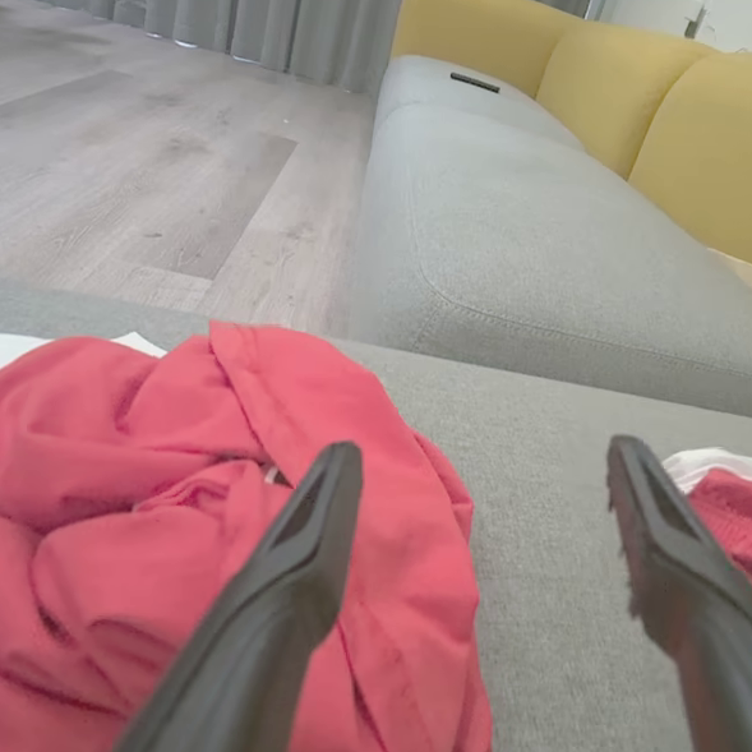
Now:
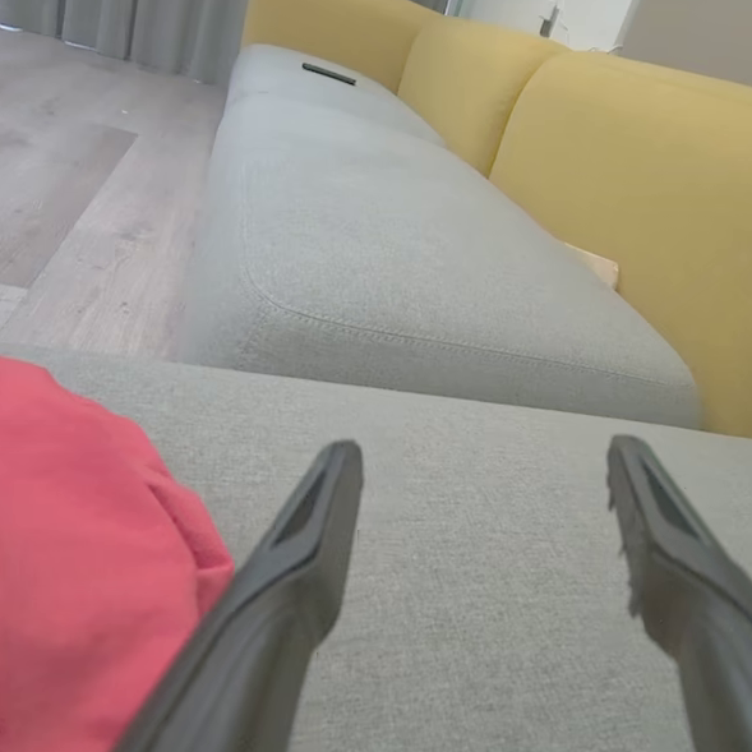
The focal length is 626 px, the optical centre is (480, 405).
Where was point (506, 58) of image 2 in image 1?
[649, 62]
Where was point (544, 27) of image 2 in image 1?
[689, 28]
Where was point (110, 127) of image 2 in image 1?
[274, 134]
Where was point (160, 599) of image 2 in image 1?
[438, 517]
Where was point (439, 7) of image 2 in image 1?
[580, 11]
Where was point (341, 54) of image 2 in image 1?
[485, 62]
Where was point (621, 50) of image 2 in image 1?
out of view
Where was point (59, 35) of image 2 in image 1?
[228, 50]
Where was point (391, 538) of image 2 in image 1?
[580, 502]
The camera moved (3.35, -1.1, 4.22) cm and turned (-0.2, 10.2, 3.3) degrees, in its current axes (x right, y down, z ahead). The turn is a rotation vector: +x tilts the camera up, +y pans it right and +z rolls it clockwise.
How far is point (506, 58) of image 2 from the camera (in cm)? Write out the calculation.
Match in image 1: (649, 62)
Lens distortion: small
With the camera's turn undone = (649, 62) rotated by (0.2, -10.2, -3.3) degrees = (515, 63)
Disparity in x = 515 - 506 = 9 px, too small to triangulate
Depth ~ 157.5 cm
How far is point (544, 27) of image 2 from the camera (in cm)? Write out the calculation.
Match in image 1: (689, 28)
Lens distortion: too large to triangulate
Depth ~ 211.8 cm
